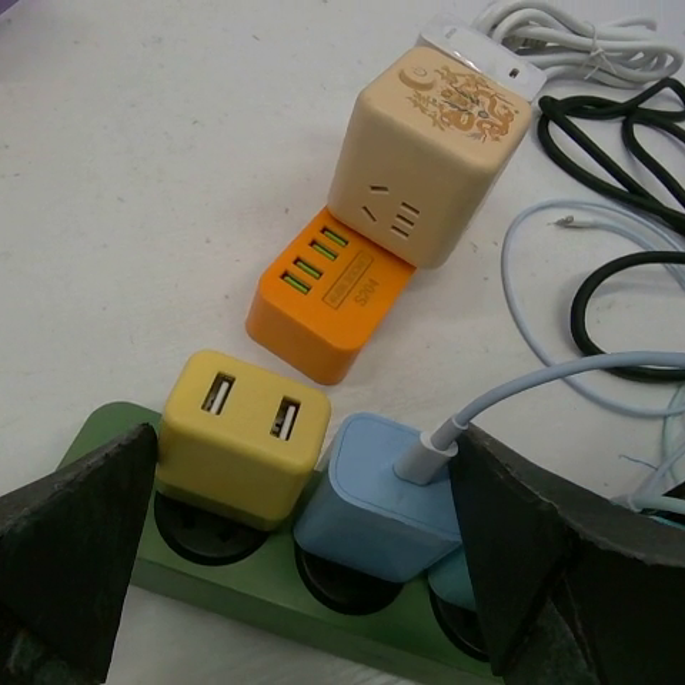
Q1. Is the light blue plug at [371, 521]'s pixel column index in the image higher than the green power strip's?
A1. yes

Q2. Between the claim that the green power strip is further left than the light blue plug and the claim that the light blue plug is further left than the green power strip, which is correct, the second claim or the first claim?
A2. the first claim

